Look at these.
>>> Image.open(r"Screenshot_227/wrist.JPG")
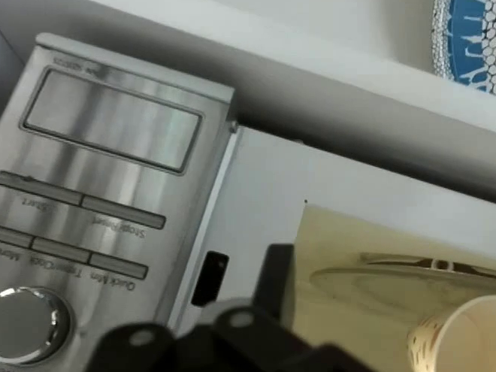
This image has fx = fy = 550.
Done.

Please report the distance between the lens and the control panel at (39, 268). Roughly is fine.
23cm

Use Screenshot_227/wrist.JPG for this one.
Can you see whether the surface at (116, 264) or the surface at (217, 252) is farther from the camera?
the surface at (217, 252)

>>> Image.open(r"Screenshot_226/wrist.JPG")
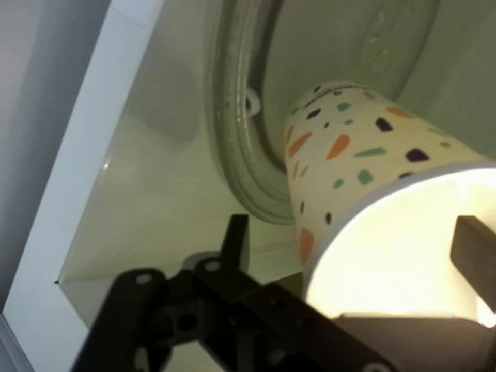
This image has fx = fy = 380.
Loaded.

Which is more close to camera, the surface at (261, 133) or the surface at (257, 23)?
the surface at (257, 23)

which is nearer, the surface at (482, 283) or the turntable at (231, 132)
the surface at (482, 283)

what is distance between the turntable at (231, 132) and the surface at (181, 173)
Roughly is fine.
3cm

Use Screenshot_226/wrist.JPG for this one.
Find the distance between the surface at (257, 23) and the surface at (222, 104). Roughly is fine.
4cm

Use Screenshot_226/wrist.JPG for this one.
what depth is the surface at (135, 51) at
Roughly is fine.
14cm

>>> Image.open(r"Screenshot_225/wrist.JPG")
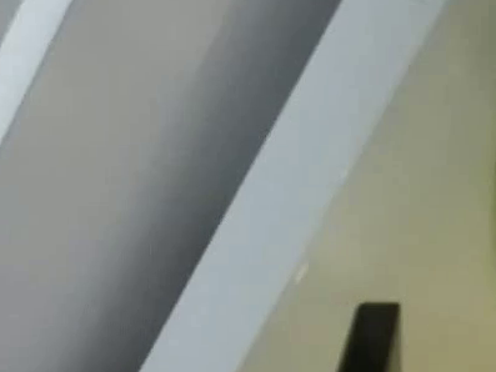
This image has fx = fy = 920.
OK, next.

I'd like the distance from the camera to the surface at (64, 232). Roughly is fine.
22cm

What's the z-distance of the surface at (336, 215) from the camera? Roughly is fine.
20cm

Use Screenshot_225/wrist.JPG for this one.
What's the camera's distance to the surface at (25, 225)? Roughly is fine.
22cm

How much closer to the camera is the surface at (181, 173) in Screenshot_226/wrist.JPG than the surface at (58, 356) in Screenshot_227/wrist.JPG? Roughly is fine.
4cm

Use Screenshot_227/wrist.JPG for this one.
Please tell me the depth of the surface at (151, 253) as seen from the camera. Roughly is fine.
23cm

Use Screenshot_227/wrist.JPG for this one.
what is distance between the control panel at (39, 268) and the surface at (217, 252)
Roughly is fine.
8cm

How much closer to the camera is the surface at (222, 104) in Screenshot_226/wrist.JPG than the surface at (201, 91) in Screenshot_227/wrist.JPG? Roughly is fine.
8cm

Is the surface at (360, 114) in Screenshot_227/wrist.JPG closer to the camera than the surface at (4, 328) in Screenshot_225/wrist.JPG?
nope

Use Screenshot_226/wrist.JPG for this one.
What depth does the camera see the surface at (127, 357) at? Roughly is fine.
8cm

